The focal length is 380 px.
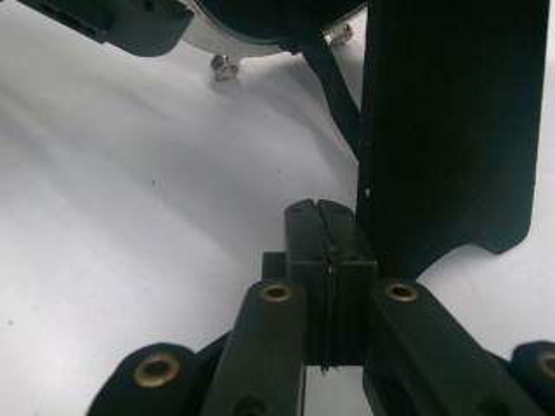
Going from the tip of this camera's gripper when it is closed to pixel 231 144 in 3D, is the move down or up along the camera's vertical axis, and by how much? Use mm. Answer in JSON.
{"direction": "up", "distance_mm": 31}

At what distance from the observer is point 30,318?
0.360 feet

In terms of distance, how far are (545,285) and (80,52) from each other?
20.7cm

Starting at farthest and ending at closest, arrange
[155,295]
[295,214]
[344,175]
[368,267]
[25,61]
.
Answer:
1. [25,61]
2. [344,175]
3. [155,295]
4. [295,214]
5. [368,267]

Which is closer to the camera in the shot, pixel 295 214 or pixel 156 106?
pixel 295 214

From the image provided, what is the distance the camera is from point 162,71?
0.167m

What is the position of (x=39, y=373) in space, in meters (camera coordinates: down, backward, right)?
(0.045, -0.102, -0.064)

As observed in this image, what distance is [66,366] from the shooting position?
0.103 metres

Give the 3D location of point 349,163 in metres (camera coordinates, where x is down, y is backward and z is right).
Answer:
(-0.017, -0.142, 0.027)

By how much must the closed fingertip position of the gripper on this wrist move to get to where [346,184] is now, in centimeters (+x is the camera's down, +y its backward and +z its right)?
(-1.5, -2.5, 1.4)

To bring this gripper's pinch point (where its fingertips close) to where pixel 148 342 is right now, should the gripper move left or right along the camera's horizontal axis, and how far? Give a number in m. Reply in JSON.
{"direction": "left", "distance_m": 0.047}

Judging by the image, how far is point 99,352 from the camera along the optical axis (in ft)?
0.344

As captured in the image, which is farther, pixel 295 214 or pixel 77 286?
pixel 77 286

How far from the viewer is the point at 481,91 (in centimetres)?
10.8

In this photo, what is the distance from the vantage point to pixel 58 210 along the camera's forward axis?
12.9 centimetres

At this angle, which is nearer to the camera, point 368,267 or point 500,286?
point 368,267

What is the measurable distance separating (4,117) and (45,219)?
0.056m

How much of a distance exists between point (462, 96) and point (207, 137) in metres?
0.090

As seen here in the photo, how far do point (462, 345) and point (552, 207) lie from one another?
4.32 inches

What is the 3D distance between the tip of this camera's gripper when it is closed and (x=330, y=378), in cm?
4.1

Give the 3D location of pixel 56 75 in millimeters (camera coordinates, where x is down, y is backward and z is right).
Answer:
(-58, -164, -96)

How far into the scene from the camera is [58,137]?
146 mm

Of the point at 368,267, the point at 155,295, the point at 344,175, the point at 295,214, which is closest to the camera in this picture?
the point at 368,267

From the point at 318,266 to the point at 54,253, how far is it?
0.304 ft

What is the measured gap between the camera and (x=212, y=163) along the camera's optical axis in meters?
0.141

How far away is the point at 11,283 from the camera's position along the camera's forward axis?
0.378 ft

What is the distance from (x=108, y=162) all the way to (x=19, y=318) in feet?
0.193
